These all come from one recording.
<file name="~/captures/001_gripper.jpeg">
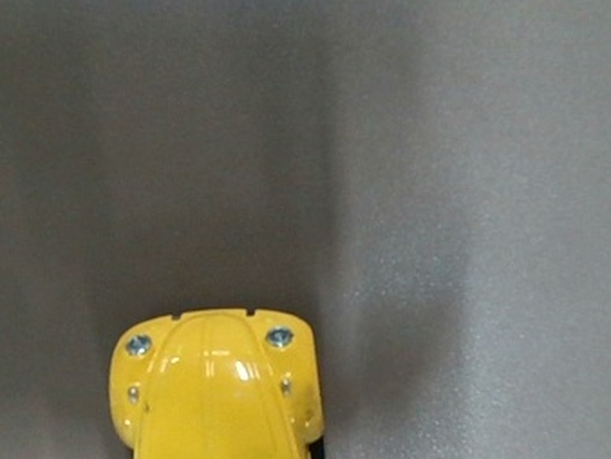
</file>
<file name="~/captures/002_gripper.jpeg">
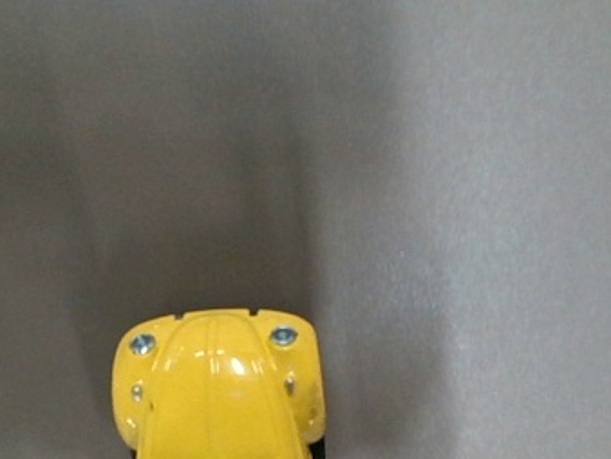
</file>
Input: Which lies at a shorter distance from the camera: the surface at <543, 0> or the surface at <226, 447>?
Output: the surface at <226, 447>
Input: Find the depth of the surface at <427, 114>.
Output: about 0.154 metres
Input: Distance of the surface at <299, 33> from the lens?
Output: about 0.152 metres
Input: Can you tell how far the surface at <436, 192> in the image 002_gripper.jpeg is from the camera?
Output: about 0.155 metres
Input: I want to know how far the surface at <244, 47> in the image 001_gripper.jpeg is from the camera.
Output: about 0.150 metres
